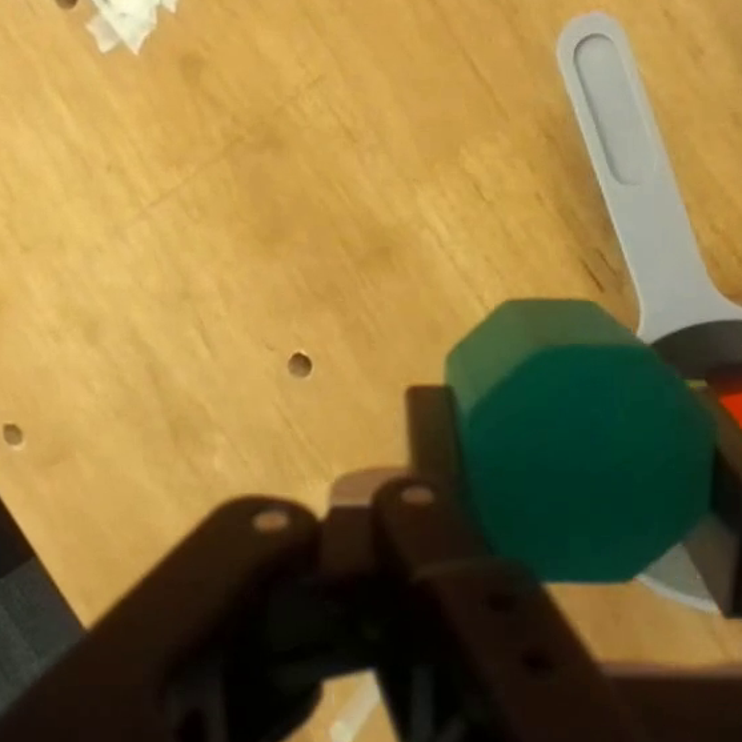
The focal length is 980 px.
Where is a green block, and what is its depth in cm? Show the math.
Pixel: (580, 460)
Endpoints: (460, 440), (716, 440)
Apparent size = 716 - 460 = 256 px
Real size ≈ 3.8 cm
Distance from the camera = focal length × real size / apparent size = 980 × 3.8 / 256 = 14.5 cm
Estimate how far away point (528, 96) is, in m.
0.318
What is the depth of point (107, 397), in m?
0.384
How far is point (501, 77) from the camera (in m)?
0.319
